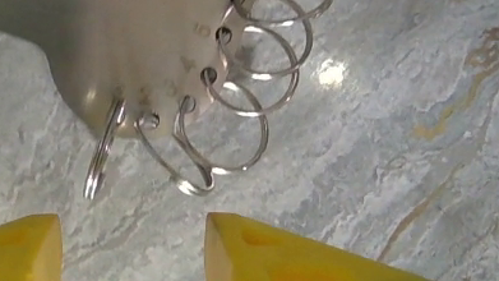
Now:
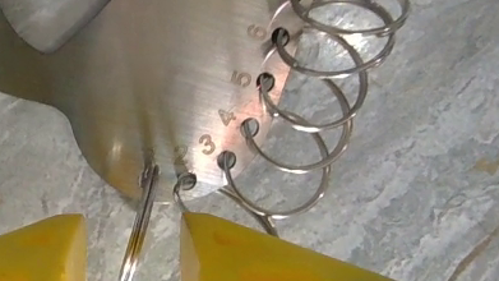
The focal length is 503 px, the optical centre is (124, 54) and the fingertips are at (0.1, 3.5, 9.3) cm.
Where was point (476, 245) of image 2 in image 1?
[415, 207]
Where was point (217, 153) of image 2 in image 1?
[179, 97]
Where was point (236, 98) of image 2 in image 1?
[197, 48]
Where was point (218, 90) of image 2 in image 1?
[181, 39]
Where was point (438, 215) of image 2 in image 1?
[380, 174]
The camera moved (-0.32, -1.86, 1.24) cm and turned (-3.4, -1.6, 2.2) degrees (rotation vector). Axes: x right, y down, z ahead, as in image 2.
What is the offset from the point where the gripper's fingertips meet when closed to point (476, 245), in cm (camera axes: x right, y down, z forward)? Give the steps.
In image 1: (415, 207)
Lens distortion: small
With the camera's turn undone = (415, 207) rotated by (3.4, 1.6, -2.2) degrees = (434, 166)
Parallax in y = 166 - 245 = -79 px
Pixels from centre = 166 - 54 = 112 px
Depth = (focal length · move down - pixels from centre · move ahead) / parallax = (503 · (-1.86) - 112 · 1.24) / (-79) = (-935.58 - 138.88) / (-79) = -1074.46 / (-79) = 13.6 cm
Right of the camera = (x - centre x) · depth / focal length = (476 - 124) · 13.6 / 503 = 9.5 cm
Down from the camera = (y - centre y) · depth / focal length = (245 - 54) · 13.6 / 503 = 5.2 cm
From the fingertips = (right, down, depth) - fingertips = (9.5, 5.2, 13.6) - (0.1, 3.5, 9.3) = (9.4, 1.7, 4.3) cm
Between the fingers? no
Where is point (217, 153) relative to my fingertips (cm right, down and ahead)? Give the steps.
In image 1: (179, 97)
Lens distortion: small
With the camera's turn undone = (179, 97) rotated by (3.4, 1.6, -2.2) degrees = (194, 65)
Parallax in y = 65 - 153 = -88 px
Pixels from centre = 65 - 54 = 11 px
Depth = (focal length · move down - pixels from centre · move ahead) / parallax = (503 · (-1.86) - 11 · 1.24) / (-88) = (-935.58 - 13.64) / (-88) = -949.22 / (-88) = 10.8 cm
Right of the camera = (x - centre x) · depth / focal length = (217 - 124) · 10.8 / 503 = 2.0 cm
Down from the camera = (y - centre y) · depth / focal length = (153 - 54) · 10.8 / 503 = 2.1 cm
From the fingertips = (right, down, depth) - fingertips = (2.0, 2.1, 10.8) - (0.1, 3.5, 9.3) = (1.9, -1.4, 1.5) cm
Between the fingers? no
